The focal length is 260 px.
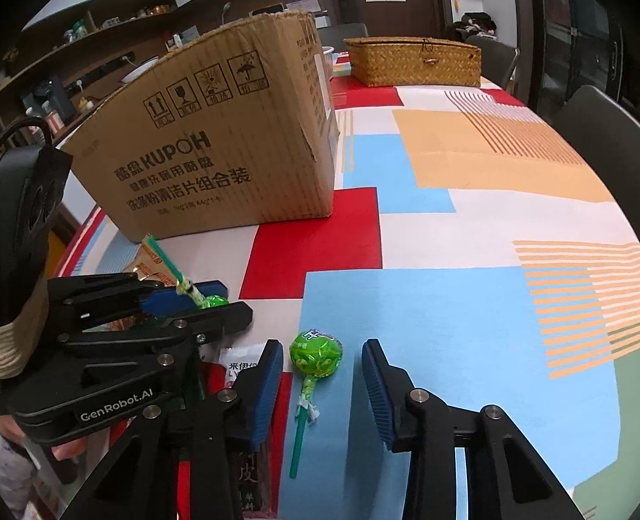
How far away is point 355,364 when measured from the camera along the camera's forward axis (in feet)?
0.424

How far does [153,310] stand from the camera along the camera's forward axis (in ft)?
0.429

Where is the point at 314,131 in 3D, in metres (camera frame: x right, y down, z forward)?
(-0.003, -0.079, 0.145)

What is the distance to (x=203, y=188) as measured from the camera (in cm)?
17.7

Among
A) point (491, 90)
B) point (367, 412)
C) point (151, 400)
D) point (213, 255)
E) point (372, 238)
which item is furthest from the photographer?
point (491, 90)

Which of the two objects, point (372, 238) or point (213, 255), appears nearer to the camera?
point (372, 238)

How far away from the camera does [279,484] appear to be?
3.74 inches

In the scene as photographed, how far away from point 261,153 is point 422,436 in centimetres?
16.3

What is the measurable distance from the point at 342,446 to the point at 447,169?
0.770 ft

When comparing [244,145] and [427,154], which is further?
[427,154]

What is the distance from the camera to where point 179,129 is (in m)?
0.133

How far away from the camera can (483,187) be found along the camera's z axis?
19.0 centimetres

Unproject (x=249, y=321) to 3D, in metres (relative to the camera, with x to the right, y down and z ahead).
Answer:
(-0.042, 0.037, 0.149)

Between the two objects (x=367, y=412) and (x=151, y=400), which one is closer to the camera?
(x=151, y=400)

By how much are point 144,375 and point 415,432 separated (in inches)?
3.56

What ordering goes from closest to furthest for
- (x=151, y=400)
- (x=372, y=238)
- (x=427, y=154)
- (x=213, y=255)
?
1. (x=151, y=400)
2. (x=372, y=238)
3. (x=213, y=255)
4. (x=427, y=154)

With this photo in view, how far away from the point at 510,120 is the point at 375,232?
32.1 cm

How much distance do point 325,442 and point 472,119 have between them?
0.391 m

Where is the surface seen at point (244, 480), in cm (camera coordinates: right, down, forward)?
(-3.7, 10.4, 8.6)

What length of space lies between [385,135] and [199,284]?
24.6 cm

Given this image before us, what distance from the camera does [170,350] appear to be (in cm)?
9.1

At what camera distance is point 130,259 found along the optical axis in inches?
9.26

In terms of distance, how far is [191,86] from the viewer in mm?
109
